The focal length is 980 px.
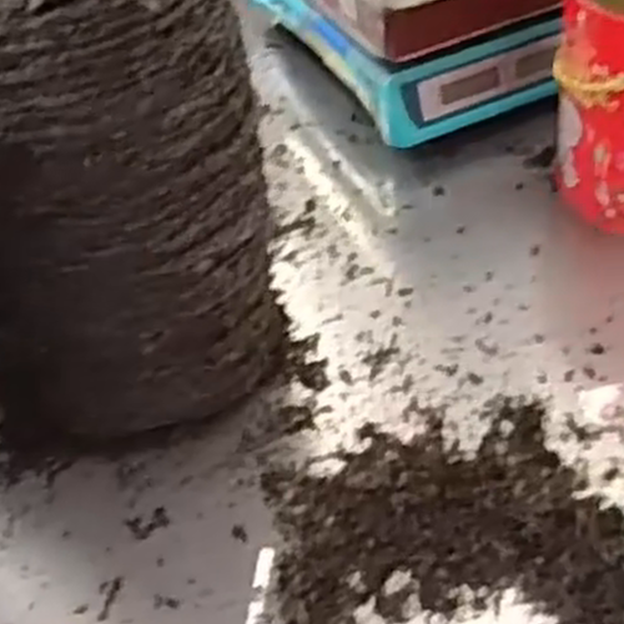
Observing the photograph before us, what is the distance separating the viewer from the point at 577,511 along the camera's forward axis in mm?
591

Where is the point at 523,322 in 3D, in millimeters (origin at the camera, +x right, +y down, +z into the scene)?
(152, 6, 712)

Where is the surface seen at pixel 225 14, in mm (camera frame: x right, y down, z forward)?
(-49, -168, 541)

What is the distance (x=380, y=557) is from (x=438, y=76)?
43.0cm

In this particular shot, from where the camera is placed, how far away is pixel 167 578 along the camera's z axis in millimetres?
596

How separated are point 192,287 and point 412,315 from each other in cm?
20.7

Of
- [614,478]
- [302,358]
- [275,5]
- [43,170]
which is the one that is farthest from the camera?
[275,5]

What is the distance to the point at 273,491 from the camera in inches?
24.76

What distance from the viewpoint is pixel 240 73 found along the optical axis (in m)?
0.554

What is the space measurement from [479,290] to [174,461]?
0.843 feet

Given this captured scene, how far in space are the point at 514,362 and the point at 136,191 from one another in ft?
0.980

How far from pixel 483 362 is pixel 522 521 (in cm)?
13.6

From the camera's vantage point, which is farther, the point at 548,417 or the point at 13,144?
the point at 548,417

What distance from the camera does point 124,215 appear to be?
535 mm

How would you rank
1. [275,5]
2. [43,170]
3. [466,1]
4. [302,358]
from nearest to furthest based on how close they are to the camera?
[43,170], [302,358], [466,1], [275,5]

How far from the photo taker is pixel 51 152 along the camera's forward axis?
0.507 meters

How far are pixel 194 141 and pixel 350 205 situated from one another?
0.313 meters

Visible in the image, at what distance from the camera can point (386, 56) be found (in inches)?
30.77

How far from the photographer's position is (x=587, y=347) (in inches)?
26.99

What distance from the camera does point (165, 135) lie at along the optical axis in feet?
1.690

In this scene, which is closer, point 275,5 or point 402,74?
point 402,74

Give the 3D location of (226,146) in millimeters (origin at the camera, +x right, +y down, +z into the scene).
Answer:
(-49, -96, 560)

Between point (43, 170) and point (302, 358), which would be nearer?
point (43, 170)
